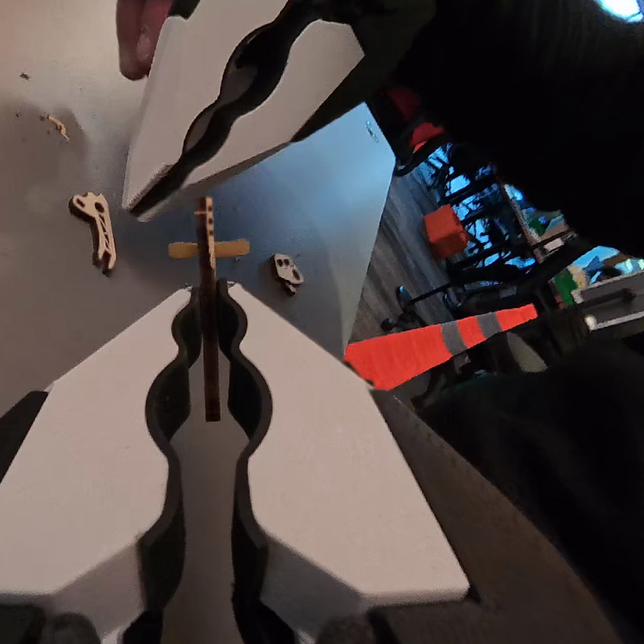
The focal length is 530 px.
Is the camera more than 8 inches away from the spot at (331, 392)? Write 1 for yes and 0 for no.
0

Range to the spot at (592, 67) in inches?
14.3 inches.

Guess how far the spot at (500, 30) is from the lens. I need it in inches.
13.0 inches.

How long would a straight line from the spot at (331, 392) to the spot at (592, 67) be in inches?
13.6 inches.

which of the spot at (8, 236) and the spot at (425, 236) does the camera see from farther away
The spot at (425, 236).

